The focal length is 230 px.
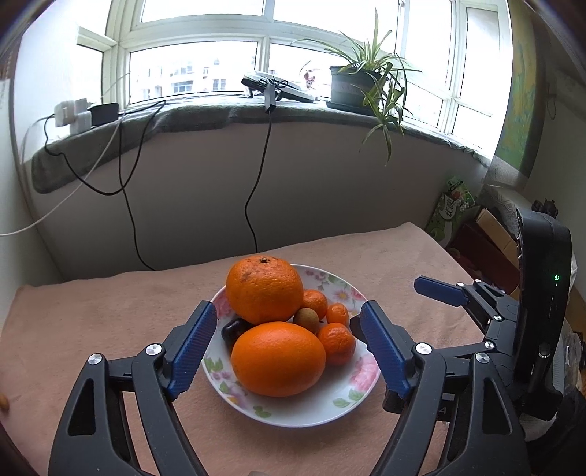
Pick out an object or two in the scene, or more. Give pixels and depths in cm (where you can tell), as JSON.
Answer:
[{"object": "floral white bowl", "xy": [322, 403], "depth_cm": 15.6}, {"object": "potted plant", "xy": [363, 88]}, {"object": "dark fruit", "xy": [234, 330], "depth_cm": 19.1}, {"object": "green bag", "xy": [454, 208], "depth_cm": 63.7}, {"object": "small brown fruit", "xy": [306, 319], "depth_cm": 20.1}]

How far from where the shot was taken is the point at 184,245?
0.423 meters

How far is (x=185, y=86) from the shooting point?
831 mm

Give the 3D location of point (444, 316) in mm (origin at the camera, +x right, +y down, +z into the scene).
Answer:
(225, 105, 255)

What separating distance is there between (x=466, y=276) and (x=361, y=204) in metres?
0.320

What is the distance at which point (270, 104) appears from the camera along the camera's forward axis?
321mm

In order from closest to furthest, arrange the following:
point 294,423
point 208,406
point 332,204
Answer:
point 294,423, point 208,406, point 332,204

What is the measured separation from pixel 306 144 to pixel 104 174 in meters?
0.381

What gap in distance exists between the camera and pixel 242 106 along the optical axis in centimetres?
32.5

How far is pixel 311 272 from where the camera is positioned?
268 millimetres

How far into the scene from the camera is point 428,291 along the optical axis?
7.19 inches

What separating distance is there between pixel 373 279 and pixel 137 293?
327mm

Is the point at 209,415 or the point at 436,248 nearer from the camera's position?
the point at 209,415

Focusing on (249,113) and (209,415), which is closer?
(209,415)

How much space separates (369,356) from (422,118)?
194.1 cm

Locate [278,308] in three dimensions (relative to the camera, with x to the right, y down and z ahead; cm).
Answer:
(-0.9, 5.6, 18.8)

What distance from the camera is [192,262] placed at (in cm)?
45.6

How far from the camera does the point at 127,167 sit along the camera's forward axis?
29.3cm
